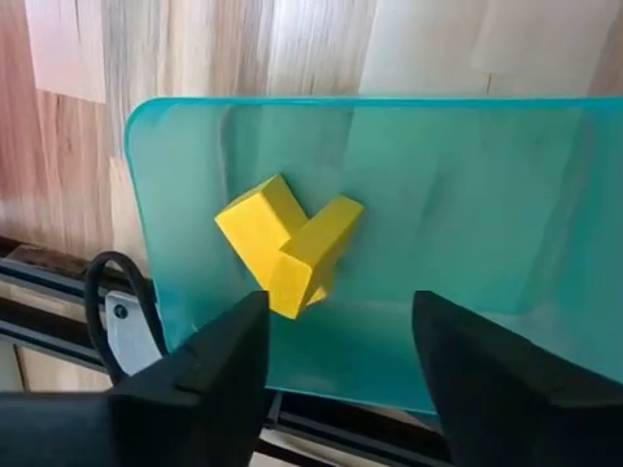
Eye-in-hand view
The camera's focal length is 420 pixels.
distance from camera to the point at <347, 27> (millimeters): 187
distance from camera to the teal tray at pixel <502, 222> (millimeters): 209
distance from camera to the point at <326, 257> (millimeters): 173
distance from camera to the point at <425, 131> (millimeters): 198
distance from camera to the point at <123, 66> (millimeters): 212
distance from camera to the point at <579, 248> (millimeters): 206
